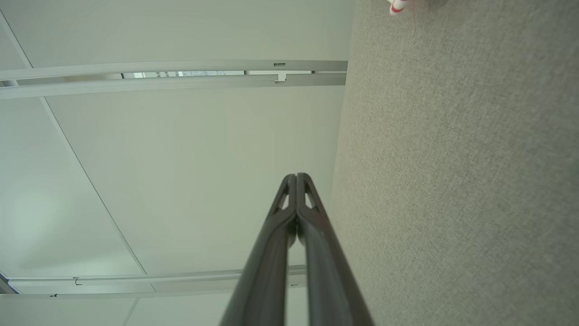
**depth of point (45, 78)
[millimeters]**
674 millimeters.

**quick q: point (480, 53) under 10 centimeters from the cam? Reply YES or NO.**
NO

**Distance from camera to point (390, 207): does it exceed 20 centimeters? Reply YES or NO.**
YES

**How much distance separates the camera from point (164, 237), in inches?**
Around 42 inches.

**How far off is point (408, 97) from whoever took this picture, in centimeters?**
21 centimeters or so.

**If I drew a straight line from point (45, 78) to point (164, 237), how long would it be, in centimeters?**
Roughly 77 centimeters.

